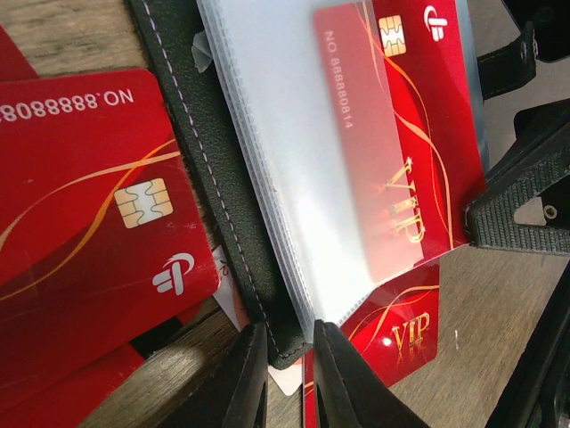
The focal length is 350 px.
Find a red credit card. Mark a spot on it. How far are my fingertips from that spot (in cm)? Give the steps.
Where the fingertips would meet: at (290, 344), depth ≈ 9.5 cm
Red credit card: at (105, 256), depth ≈ 7.2 cm
Forward = object depth - fingertip depth = 7.2 - 9.5 = -2.3 cm
Right of the fingertips ≈ -3.8 cm
Down from the fingertips ≈ -2.7 cm
Total distance = sqrt(forward^2 + right^2 + down^2) = sqrt((-2.3)^2 + (-3.8)^2 + (-2.7)^2) = 5.2 cm
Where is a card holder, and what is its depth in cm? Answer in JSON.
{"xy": [169, 24], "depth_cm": 7.6}
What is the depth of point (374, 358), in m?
0.134
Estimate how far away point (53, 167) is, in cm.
6.5
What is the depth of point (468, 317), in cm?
19.1
